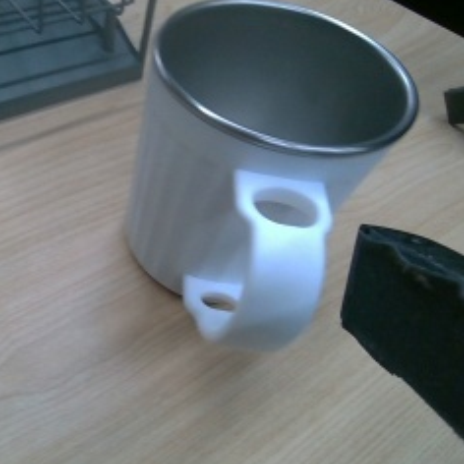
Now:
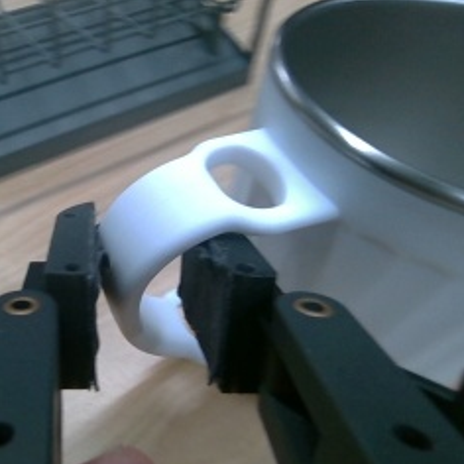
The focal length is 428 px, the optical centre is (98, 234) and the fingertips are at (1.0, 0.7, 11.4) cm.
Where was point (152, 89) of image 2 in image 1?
[48, 78]
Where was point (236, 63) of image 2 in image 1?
[127, 60]
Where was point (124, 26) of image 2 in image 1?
[20, 19]
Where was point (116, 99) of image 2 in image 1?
[14, 85]
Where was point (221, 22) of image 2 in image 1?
[115, 22]
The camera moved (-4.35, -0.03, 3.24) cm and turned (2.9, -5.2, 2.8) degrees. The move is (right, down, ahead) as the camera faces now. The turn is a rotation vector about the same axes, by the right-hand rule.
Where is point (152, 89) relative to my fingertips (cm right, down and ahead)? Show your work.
In image 1: (48, 78)
Lens distortion: small
Corrected for the turn = (48, 78) rotated by (-2.9, 5.2, -2.8) degrees = (81, 105)
Shift in x = 81 - 152 = -71 px
Pixels from centre = 81 - 98 = -17 px
Depth = (focal length · move right - pixels from centre · move ahead) / shift = (428 · (-4.35) - (-17) · 3.24) / (-71) = (-1861.8 - (-55.08)) / (-71) = -1806.72 / (-71) = 25.4 cm
Right of the camera = (x - centre x) · depth / focal length = (152 - 98) · 25.4 / 428 = 3.2 cm
Down from the camera = (y - centre y) · depth / focal length = (89 - 234) · 25.4 / 428 = -8.6 cm
From the fingertips = (right, down, depth) - fingertips = (3.2, -8.6, 25.4) - (1.0, 0.7, 11.4) = (2.2, -9.3, 14.0) cm
Between the fingers? no
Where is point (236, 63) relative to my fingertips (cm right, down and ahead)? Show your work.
In image 1: (127, 60)
Lens distortion: small
Corrected for the turn = (127, 60) rotated by (-2.9, 5.2, -2.8) degrees = (157, 81)
Shift in x = 157 - 236 = -79 px
Pixels from centre = 157 - 98 = 59 px
Depth = (focal length · move right - pixels from centre · move ahead) / shift = (428 · (-4.35) - 59 · 3.24) / (-79) = (-1861.8 - 191.16) / (-79) = -2052.96 / (-79) = 26.0 cm
Right of the camera = (x - centre x) · depth / focal length = (236 - 98) · 26.0 / 428 = 8.4 cm
Down from the camera = (y - centre y) · depth / focal length = (63 - 234) · 26.0 / 428 = -10.4 cm
From the fingertips = (right, down, depth) - fingertips = (8.4, -10.4, 26.0) - (1.0, 0.7, 11.4) = (7.4, -11.1, 14.6) cm
Between the fingers? no
